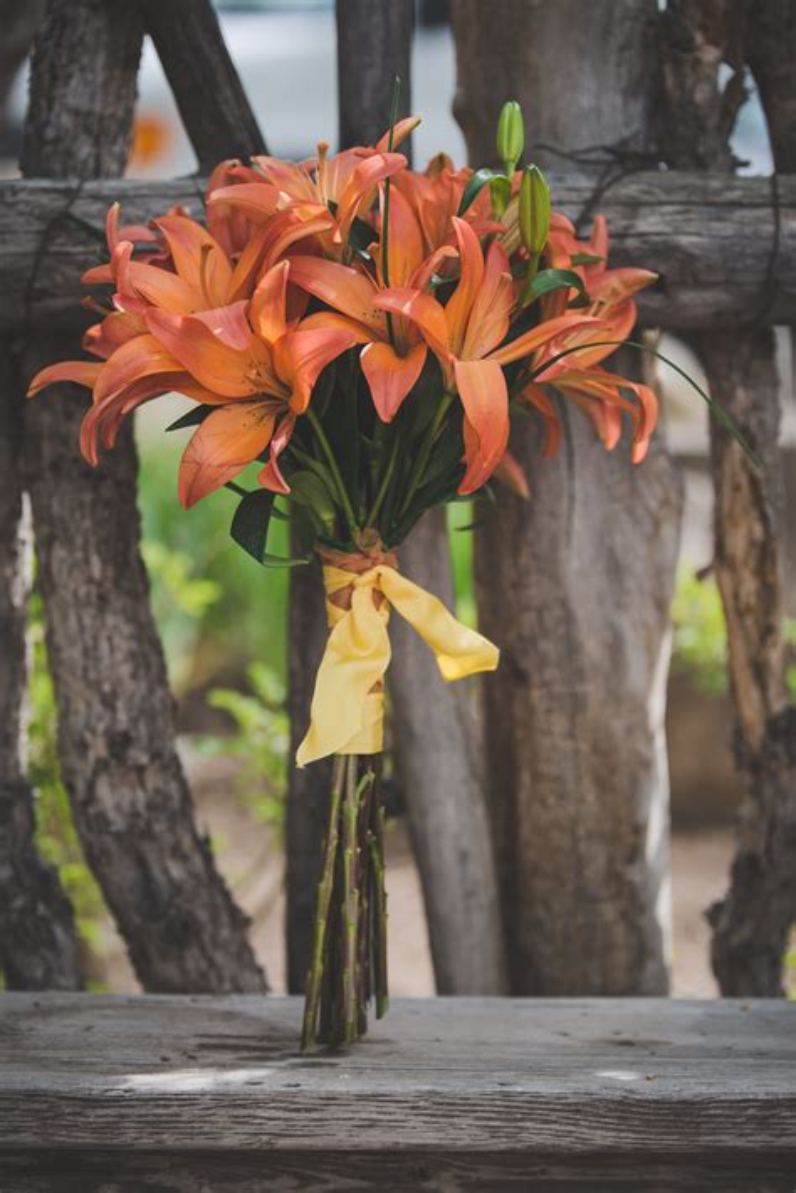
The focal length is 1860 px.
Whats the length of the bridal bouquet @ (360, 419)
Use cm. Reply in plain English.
Maybe 43.8cm.
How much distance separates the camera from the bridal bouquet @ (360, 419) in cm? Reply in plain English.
The depth is 92.0cm.
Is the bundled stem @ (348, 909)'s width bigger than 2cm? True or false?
true
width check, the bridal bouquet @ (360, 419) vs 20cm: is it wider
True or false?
true
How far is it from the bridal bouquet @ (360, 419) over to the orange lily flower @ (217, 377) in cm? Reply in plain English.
Best guess: 9.8cm.
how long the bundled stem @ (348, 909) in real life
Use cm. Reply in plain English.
It measures roughly 14.4cm.
